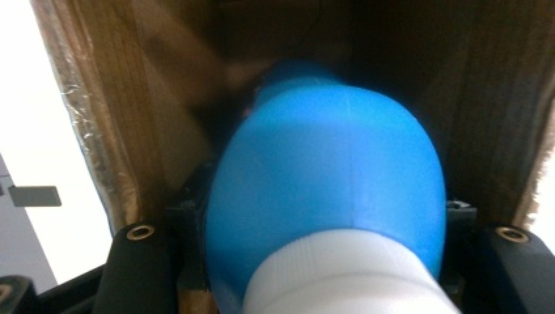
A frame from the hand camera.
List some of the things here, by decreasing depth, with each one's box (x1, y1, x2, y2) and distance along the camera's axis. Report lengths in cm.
- dark gray rectangular piece: [8, 186, 62, 207]; 26.9 cm
- brown cardboard box: [33, 0, 555, 230]; 8.4 cm

